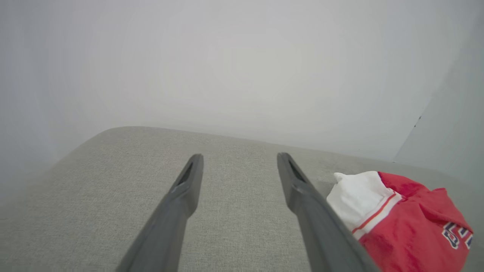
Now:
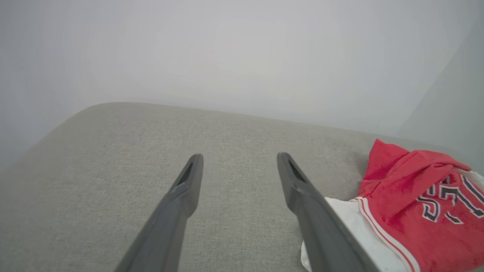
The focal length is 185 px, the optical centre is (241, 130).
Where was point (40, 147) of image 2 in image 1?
[64, 163]
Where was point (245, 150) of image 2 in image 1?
[244, 170]
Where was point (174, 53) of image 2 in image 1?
[185, 84]
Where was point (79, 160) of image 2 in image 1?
[99, 176]
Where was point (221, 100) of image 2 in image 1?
[225, 125]
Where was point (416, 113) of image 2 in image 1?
[412, 139]
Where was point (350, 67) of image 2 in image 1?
[344, 97]
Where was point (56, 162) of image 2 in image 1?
[78, 177]
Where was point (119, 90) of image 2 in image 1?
[134, 115]
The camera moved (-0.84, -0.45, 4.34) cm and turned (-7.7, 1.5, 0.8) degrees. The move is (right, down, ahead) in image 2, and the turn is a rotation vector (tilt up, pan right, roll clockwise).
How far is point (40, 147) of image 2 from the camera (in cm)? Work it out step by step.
In image 1: (64, 163)
Lens distortion: too large to triangulate
Estimated depth ≈ 29.5 cm
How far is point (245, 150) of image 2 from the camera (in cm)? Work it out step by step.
In image 1: (244, 170)
Lens distortion: small
Corrected for the turn = (244, 170) rotated by (7.7, -1.5, -0.8) degrees = (240, 145)
Disparity in x = 240 - 245 = -5 px, too small to triangulate
Estimated depth ≈ 32.1 cm
